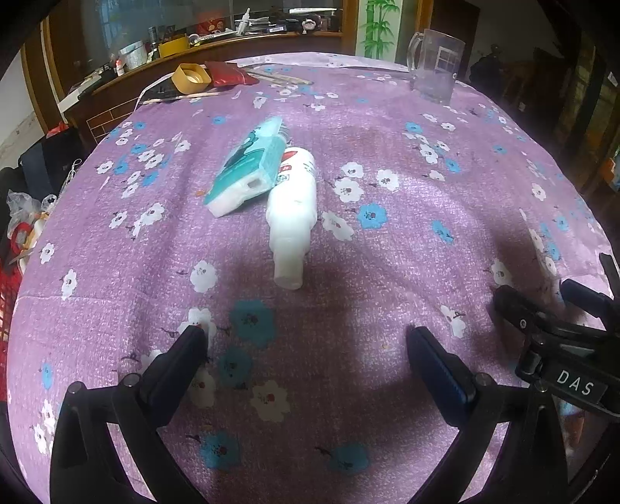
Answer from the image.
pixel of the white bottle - x=293, y=207
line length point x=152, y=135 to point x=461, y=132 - 0.44 meters
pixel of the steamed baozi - not in view
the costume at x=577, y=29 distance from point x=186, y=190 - not visible
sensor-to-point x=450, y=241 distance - 0.15 meters
